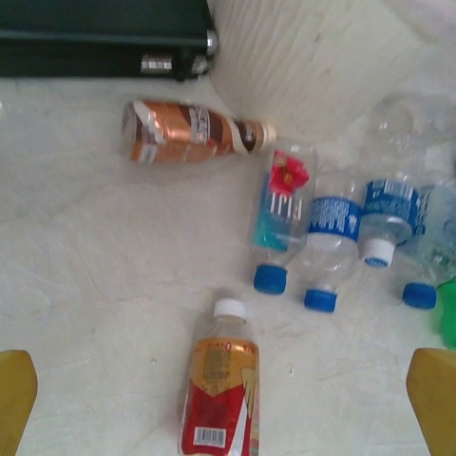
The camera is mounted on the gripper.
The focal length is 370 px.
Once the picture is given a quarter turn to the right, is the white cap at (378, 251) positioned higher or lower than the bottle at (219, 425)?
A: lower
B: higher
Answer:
A
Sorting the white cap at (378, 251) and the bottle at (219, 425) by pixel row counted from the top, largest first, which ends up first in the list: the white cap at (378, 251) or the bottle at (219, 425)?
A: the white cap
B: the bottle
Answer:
B
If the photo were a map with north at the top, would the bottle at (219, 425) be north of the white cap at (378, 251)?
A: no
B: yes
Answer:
A
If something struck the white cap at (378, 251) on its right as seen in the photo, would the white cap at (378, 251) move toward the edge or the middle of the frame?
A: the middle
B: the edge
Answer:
A
